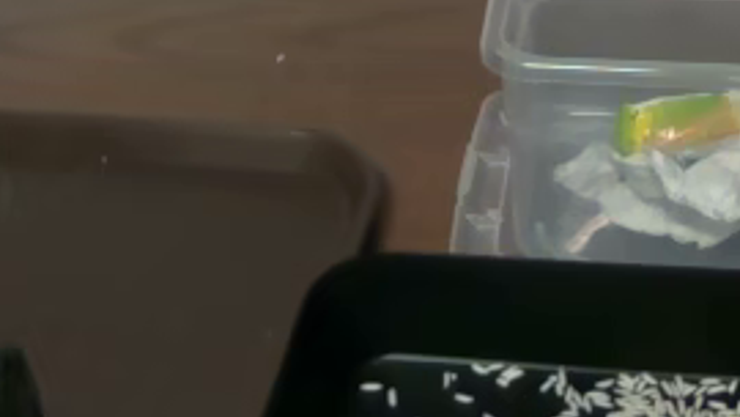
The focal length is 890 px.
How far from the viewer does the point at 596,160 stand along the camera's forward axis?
0.386m

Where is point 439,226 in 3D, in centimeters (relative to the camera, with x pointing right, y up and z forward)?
(3.1, -0.7, 38.2)

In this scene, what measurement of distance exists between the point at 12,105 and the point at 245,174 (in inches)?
6.22

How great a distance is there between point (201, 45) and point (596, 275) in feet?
1.049

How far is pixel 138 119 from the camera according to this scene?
448 mm

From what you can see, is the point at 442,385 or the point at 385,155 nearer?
the point at 442,385

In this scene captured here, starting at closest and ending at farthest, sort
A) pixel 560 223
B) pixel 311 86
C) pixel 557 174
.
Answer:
pixel 560 223
pixel 557 174
pixel 311 86

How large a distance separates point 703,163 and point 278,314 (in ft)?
0.564

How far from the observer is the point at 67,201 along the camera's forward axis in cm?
41.9

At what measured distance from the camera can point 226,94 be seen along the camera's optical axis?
48.9 cm

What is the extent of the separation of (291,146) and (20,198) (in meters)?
0.124

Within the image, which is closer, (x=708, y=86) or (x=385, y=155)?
(x=708, y=86)

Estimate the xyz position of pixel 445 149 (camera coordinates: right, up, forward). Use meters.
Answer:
(0.037, 0.029, 0.428)

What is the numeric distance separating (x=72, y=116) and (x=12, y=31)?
0.502ft

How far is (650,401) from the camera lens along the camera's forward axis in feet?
0.984

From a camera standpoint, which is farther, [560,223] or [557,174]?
[557,174]

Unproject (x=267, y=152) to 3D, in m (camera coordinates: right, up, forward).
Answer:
(-0.047, 0.027, 0.426)

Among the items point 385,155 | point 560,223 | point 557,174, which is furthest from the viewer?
point 385,155

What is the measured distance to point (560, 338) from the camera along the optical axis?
1.022 ft

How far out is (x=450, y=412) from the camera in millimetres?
306

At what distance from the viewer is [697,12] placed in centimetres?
37.9

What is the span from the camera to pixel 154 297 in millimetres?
363

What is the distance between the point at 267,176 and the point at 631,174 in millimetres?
166
